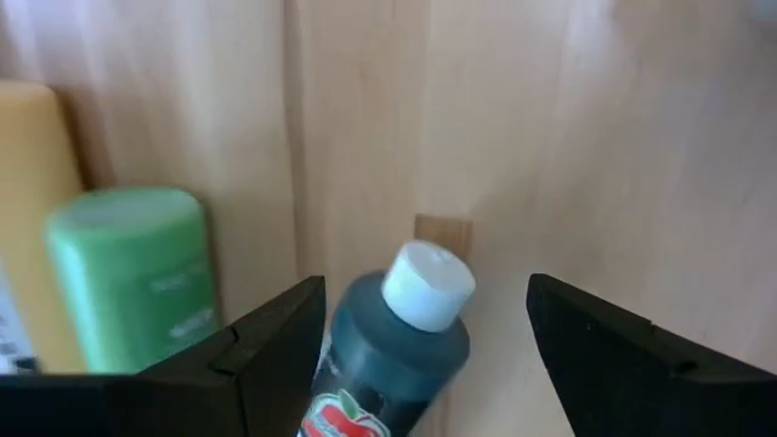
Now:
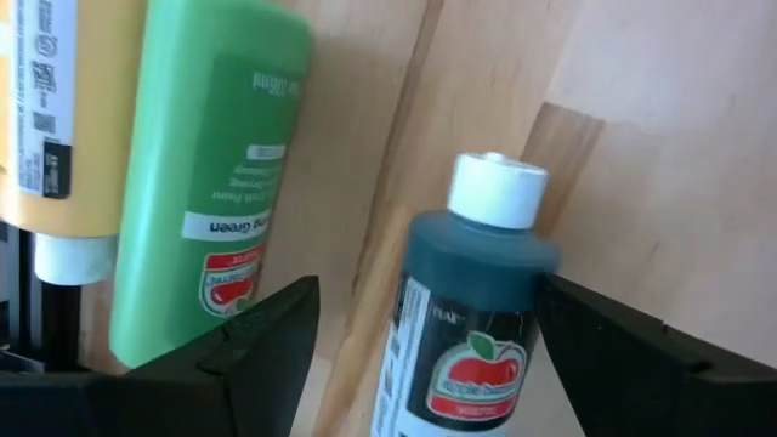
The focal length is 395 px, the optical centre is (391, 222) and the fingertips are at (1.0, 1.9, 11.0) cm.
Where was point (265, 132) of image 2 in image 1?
[182, 314]
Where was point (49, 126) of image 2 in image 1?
[10, 350]
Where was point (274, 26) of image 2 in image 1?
[160, 238]
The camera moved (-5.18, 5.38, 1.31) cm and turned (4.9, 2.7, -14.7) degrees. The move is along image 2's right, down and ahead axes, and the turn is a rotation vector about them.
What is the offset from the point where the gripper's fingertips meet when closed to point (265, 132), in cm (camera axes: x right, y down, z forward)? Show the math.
Same point in image 1: (182, 314)
Lens distortion: small
Without the rotation = (182, 314) rotated by (-4.9, -2.7, 14.7) degrees = (132, 291)
Disparity in y = 291 - 132 = 159 px
Pixels from centre = 291 - 222 = 69 px
Depth = (focal length × move down - pixels from centre × move ahead) / disparity = (395 × 5.38 - 69 × 1.31) / 159 = (2125.1 - 90.39) / 159 = 2034.71 / 159 = 12.8 cm
Right of the camera = (x - centre x) × depth / focal length = (265 - 391) × 12.8 / 395 = -4.1 cm
Down from the camera = (y - centre y) × depth / focal length = (132 - 222) × 12.8 / 395 = -2.9 cm
Offset = (right, down, depth) - fingertips = (-4.1, -2.9, 12.8) - (1.0, 1.9, 11.0) = (-5.1, -4.8, 1.8) cm
Would the fingertips close on that exact spot? no
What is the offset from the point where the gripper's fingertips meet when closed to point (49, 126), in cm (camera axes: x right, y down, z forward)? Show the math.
Same point in image 1: (10, 350)
Lens distortion: small
Without the rotation = (10, 350) rotated by (-4.9, -2.7, 14.7) degrees = (-63, 283)
Disparity in y = 283 - 126 = 157 px
Pixels from centre = 283 - 222 = 61 px
Depth = (focal length × move down - pixels from centre × move ahead) / disparity = (395 × 5.38 - 61 × 1.31) / 157 = (2125.1 - 79.91) / 157 = 2045.19 / 157 = 13.0 cm
Right of the camera ≈ -11.4 cm
Down from the camera ≈ -3.2 cm
Offset = (right, down, depth) - fingertips = (-11.4, -3.2, 13.0) - (1.0, 1.9, 11.0) = (-12.4, -5.1, 2.0) cm
Would the fingertips close on that exact spot? no
